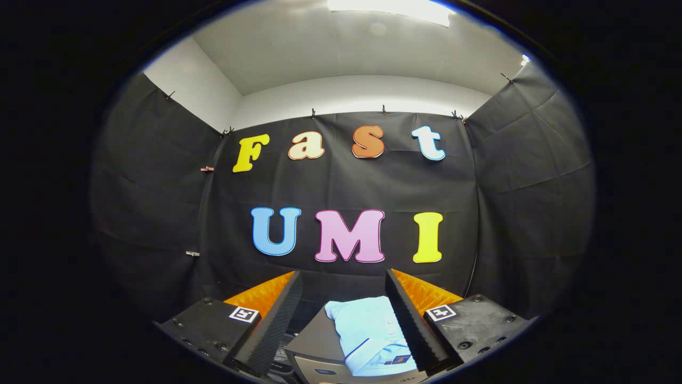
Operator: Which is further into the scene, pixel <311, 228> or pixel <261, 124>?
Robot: pixel <261, 124>
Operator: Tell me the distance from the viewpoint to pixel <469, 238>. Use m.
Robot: 0.775 metres
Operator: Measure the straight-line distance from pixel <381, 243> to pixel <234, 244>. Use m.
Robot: 0.881 metres
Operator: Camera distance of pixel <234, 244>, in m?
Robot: 0.901 metres
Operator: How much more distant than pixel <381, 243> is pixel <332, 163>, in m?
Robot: 0.173 metres
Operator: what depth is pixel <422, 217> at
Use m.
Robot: 0.847 metres
